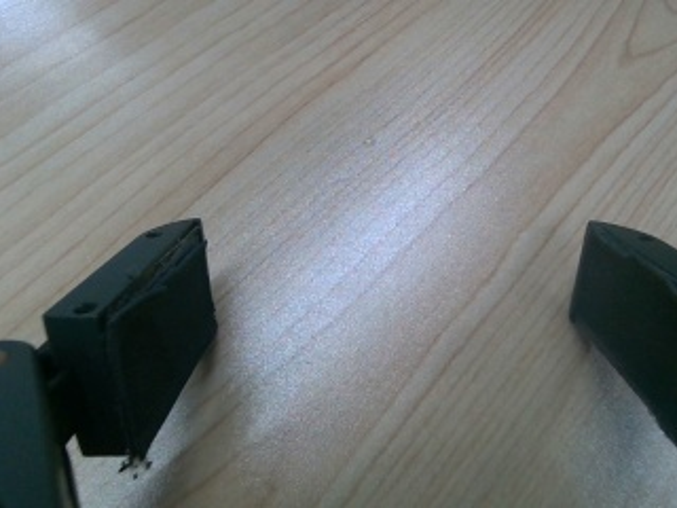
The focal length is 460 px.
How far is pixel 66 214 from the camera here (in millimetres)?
116

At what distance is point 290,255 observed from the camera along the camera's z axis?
11.0 cm

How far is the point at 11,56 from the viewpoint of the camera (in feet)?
0.456

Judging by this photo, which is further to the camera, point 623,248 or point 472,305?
point 472,305

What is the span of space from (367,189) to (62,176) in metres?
0.078

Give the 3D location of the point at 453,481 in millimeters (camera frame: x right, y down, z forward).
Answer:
(23, 44, 88)

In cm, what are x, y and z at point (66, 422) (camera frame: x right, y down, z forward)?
(-3.7, 2.3, 6.5)

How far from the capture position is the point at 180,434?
0.308ft

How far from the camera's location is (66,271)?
110 mm

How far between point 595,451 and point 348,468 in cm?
5.0

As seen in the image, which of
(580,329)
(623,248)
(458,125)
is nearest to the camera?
(623,248)

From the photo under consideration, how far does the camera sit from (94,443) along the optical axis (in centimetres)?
6.7

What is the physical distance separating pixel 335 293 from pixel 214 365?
3.0 cm

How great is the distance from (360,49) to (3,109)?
0.332 ft

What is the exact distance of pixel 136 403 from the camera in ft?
0.224

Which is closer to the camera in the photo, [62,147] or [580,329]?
[580,329]

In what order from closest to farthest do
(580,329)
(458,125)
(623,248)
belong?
(623,248) < (580,329) < (458,125)

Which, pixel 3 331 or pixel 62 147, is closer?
pixel 3 331

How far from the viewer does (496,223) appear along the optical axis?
11.1 centimetres

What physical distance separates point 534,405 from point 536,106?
0.082m

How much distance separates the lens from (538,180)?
116 millimetres

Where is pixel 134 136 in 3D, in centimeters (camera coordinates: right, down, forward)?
(-5.4, -3.1, 12.5)

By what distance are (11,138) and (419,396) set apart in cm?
12.4
